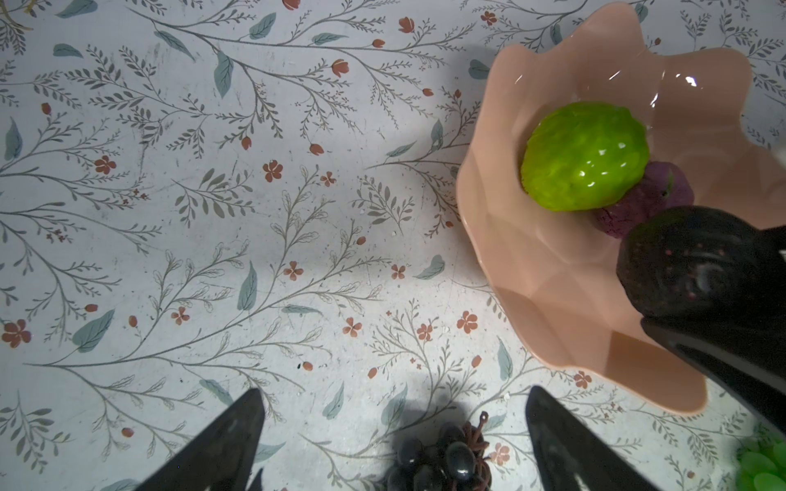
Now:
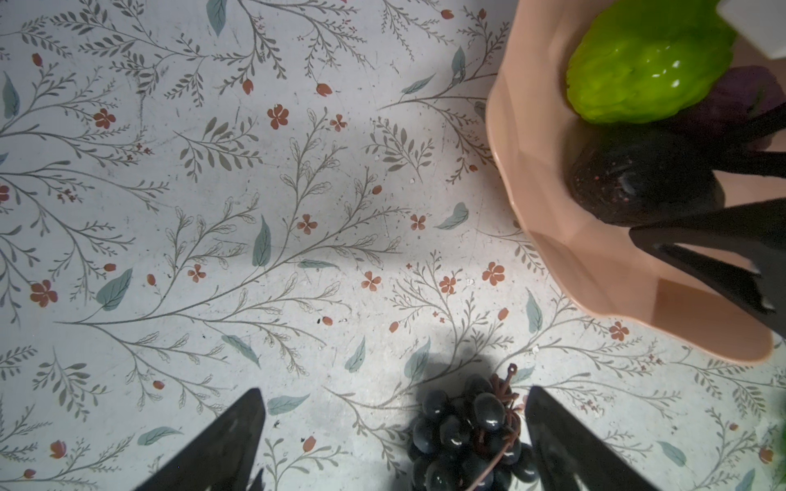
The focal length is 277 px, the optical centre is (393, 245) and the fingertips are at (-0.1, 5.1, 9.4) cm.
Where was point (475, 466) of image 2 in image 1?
out of view
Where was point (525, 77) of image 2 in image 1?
[492, 151]
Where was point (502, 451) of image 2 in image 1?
out of view
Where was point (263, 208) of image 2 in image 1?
[252, 254]
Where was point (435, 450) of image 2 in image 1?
out of view
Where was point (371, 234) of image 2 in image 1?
[354, 282]
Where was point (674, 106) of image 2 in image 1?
[608, 193]
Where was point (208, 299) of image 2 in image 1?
[190, 342]
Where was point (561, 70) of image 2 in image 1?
[519, 151]
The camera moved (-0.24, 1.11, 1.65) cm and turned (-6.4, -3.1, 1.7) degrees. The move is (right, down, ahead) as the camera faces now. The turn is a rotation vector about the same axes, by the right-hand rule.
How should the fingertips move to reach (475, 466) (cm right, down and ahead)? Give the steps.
Match in image 1: out of view, so can't triangulate
Estimated depth ≈ 15.2 cm
Right of the camera ≈ 4.5 cm
Down from the camera ≈ 11.4 cm
Offset = (right, down, depth) - fingertips = (4.5, 11.4, 15.2) - (-0.1, 5.1, 9.4) = (4.6, 6.3, 5.8) cm
If I closed now, would that point be between the fingertips? no
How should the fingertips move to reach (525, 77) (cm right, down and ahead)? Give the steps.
Match in image 1: (492, 151)
Lens distortion: small, but non-square pixels can throw off triangulation
Estimated depth ≈ 17.5 cm
Right of the camera ≈ 8.4 cm
Down from the camera ≈ -10.0 cm
Offset = (right, down, depth) - fingertips = (8.4, -10.0, 17.5) - (-0.1, 5.1, 9.4) = (8.5, -15.1, 8.1) cm
If I closed now, would that point be between the fingertips? no
